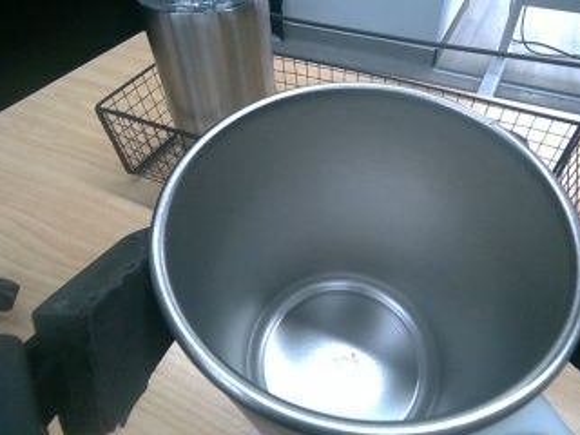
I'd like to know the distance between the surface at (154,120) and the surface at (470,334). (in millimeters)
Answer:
438 mm
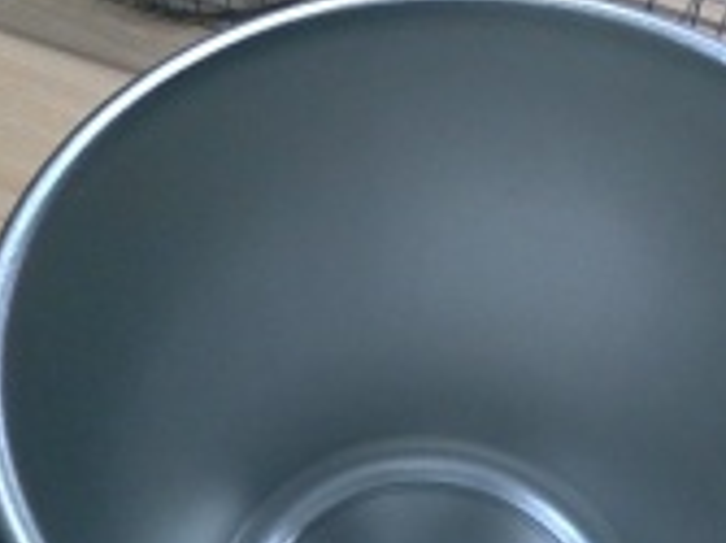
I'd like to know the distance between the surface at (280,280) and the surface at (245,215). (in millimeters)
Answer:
11 mm
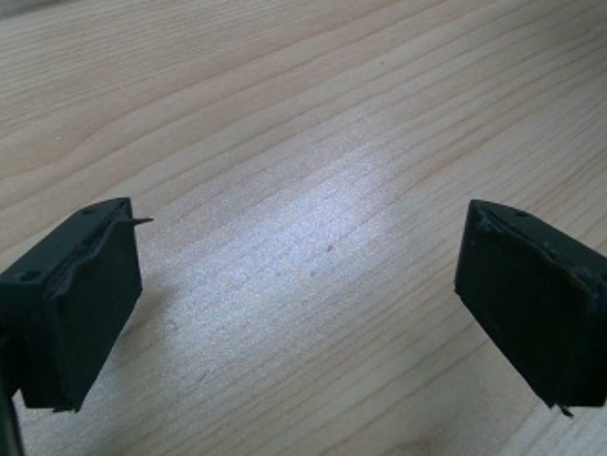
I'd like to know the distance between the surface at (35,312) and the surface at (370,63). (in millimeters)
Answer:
145 mm
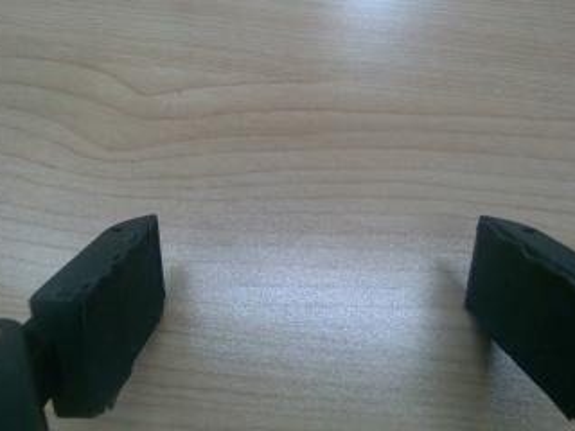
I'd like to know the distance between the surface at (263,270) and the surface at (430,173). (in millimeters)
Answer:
61 mm
